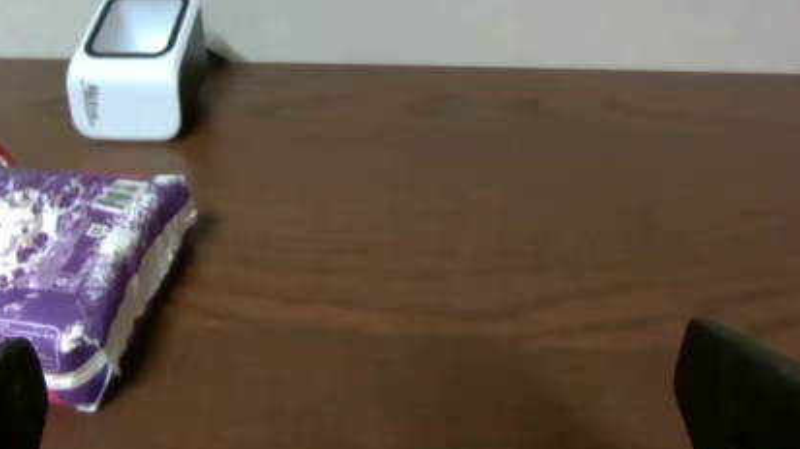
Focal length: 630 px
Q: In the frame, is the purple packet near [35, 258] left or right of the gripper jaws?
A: left
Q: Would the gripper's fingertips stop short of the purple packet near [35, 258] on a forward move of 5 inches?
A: Yes
